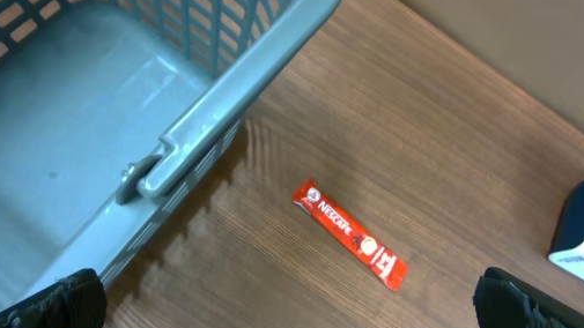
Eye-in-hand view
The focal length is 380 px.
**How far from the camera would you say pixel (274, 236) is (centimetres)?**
41.6 centimetres

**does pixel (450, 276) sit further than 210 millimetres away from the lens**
yes

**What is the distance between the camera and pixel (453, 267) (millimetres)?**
439 millimetres

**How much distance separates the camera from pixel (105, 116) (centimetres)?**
38.9 centimetres

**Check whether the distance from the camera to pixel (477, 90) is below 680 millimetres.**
yes

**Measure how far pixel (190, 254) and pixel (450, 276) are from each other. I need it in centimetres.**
29.5 centimetres

